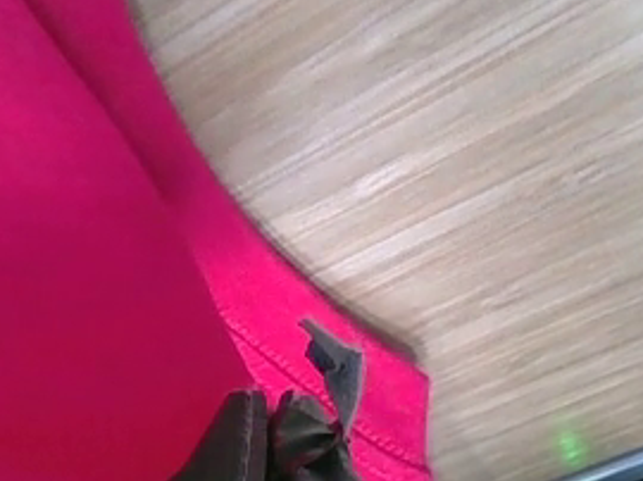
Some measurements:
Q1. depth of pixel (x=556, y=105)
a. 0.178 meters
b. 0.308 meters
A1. a

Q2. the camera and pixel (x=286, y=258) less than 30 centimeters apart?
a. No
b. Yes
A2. b

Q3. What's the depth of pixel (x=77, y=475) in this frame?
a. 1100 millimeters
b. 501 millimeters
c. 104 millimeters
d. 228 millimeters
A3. d

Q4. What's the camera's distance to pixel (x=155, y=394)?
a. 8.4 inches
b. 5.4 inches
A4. a

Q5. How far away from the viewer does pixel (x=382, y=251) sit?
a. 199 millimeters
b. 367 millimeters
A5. a

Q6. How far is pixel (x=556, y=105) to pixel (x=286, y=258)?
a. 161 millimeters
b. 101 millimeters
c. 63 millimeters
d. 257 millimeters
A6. c

